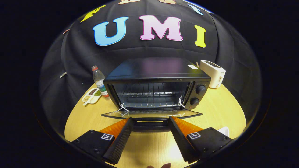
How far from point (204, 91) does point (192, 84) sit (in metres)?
0.055

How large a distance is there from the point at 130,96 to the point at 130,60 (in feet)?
0.707

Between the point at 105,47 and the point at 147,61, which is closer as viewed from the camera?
the point at 147,61

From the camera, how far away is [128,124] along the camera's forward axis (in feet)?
0.374

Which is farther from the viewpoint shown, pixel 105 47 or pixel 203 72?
pixel 105 47

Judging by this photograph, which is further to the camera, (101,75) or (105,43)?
(105,43)

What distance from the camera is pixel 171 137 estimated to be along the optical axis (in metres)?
0.209

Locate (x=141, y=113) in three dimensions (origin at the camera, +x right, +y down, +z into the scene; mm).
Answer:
(-38, 121, 287)

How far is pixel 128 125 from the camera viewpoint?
0.111 meters

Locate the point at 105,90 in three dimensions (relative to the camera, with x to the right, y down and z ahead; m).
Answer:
(-0.232, 0.020, 0.340)

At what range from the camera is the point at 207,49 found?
534mm

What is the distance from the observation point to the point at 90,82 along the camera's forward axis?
0.619 metres

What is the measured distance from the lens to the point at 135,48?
1.661ft

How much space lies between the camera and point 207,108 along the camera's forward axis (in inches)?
11.71

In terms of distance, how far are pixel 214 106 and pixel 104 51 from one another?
871 millimetres

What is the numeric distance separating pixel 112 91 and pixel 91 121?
258mm

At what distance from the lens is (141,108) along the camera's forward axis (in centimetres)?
29.2

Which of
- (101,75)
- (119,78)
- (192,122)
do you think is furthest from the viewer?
(101,75)

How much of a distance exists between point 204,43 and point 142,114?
85.0 centimetres

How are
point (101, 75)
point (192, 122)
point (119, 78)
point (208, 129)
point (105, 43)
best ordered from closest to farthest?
point (208, 129), point (119, 78), point (192, 122), point (101, 75), point (105, 43)

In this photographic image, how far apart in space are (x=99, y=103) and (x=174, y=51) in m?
0.697

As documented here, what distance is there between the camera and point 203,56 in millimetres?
582

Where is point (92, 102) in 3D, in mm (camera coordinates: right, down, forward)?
(-353, 110, 347)
